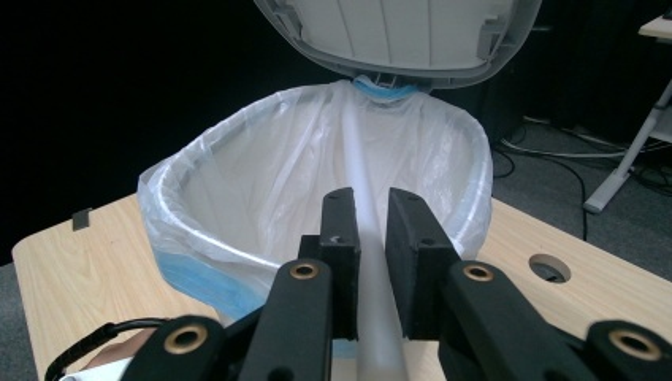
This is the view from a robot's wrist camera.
Query: Please determine whether point x=241, y=213 is closer to the camera than point x=463, y=277. Reply YES or NO.
Result: NO
Query: Is the distance from the camera to point x=584, y=177 smaller than the distance from the camera to point x=200, y=275? Reply YES or NO.
Result: NO
Query: Quick one: depth of point x=565, y=132? Round it.
Result: Roughly 204 centimetres from the viewpoint.
Query: does point x=286, y=218 sit closer to the lens than point x=431, y=175 does
Reply YES or NO.
Result: NO
